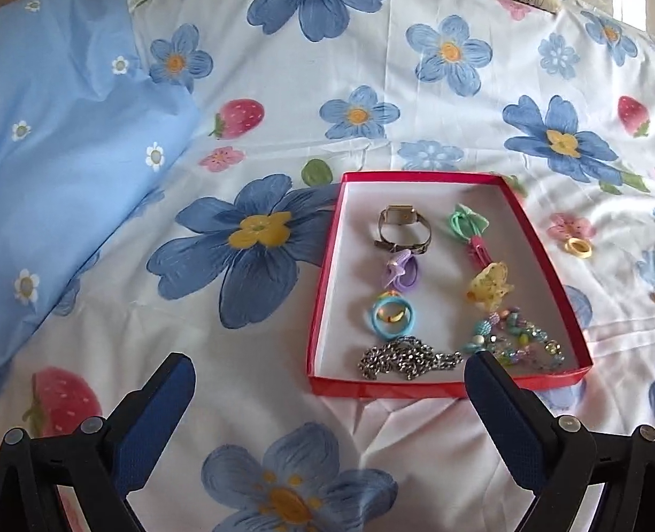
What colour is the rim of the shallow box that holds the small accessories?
The rim of the box is red.
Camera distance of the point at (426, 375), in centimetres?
22.7
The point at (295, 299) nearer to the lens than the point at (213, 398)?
No
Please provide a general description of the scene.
A shallow open box containing a watch, a chain, a beaded item and several other small accessories rests on a printed fabric. A gold-coloured ring lies outside the box to its right, and part of a blue pillow is visible at the left. Two dark gripper fingers extend into the view from the bottom corners.
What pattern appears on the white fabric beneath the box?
The white fabric is printed with flowers and strawberries.
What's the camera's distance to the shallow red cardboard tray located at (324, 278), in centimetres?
28.5
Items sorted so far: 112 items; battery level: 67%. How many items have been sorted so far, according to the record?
112 items.
